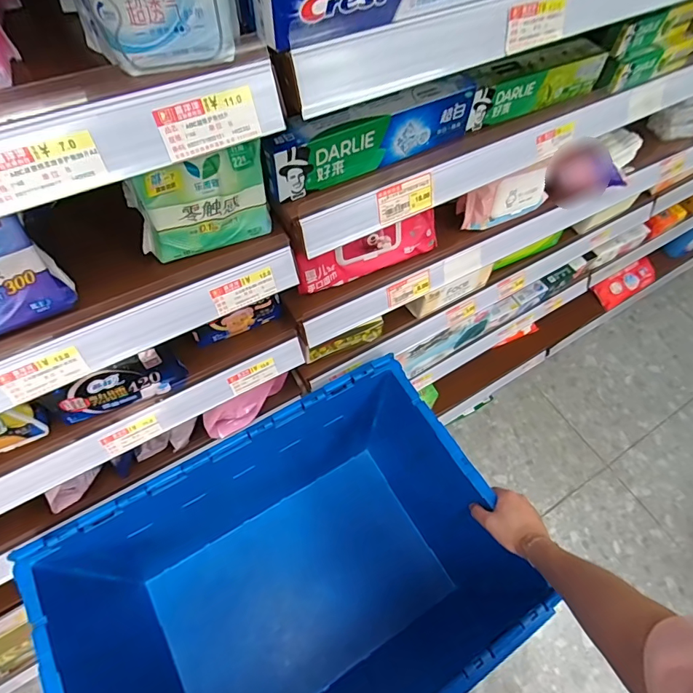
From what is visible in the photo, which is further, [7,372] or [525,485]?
[525,485]

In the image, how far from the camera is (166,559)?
0.85 meters

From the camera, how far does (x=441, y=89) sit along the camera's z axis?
17.60 inches

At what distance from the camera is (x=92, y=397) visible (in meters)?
0.48

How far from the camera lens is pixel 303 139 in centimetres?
39.6

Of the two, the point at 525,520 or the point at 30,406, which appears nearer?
the point at 30,406

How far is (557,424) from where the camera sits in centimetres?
155.6

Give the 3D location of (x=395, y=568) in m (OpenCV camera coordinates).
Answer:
(0.099, 0.448, 0.886)

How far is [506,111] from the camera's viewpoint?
0.51 metres

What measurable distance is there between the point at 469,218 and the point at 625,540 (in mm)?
1257

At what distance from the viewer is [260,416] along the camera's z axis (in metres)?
0.71

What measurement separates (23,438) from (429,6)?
58.0 centimetres

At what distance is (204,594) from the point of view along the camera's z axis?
2.751 feet

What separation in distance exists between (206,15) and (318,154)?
0.17 m

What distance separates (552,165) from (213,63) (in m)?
0.60

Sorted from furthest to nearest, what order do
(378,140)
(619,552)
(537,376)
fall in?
(537,376) > (619,552) > (378,140)

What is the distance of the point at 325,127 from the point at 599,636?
51.8cm

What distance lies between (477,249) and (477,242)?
0.01 meters

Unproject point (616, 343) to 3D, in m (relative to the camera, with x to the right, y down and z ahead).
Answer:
(1.070, -0.010, 1.741)

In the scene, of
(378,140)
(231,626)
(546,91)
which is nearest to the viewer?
(378,140)

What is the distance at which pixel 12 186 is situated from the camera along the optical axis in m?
0.25

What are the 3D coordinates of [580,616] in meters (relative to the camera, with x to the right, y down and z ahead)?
(0.222, 0.256, 0.416)

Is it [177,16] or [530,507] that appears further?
[530,507]
